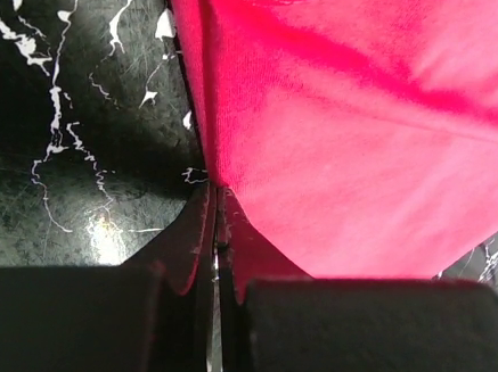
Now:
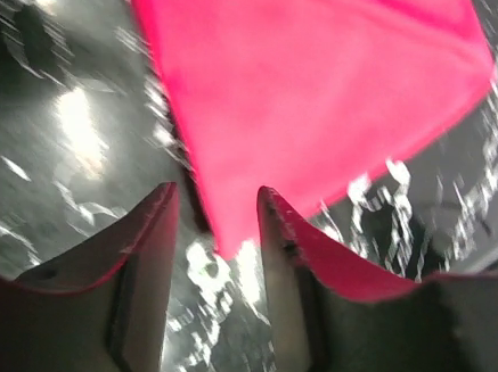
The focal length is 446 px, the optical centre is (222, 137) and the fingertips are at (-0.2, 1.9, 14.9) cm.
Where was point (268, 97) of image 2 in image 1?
[342, 219]
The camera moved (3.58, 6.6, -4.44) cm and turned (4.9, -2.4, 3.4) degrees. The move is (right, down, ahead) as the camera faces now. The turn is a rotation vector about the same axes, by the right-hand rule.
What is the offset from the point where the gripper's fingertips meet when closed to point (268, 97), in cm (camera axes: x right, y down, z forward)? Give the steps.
In image 1: (342, 219)
Lens distortion: small
Corrected for the turn = (342, 219) rotated by (-4.9, 2.4, -3.4) degrees = (371, 252)
Parallax in y = 252 − 97 = 155 px
Pixels from centre = 252 − 137 = 115 px
Depth = (focal length × move down − pixels from centre × move ahead) ÷ parallax = (446 × 6.6 − 115 × (-4.44)) ÷ 155 = (2943.6 − (-510.6)) ÷ 155 = 3454.2 ÷ 155 = 22.3 cm
Right of the camera = (x − centre x) × depth ÷ focal length = (268 − 222) × 22.3 ÷ 446 = 2.3 cm
Down from the camera = (y − centre y) × depth ÷ focal length = (97 − 137) × 22.3 ÷ 446 = -2.0 cm
From the fingertips = (right, down, depth) − fingertips = (2.3, -2.0, 22.3) − (-0.2, 1.9, 14.9) = (2.5, -3.9, 7.4) cm
Between the fingers? no
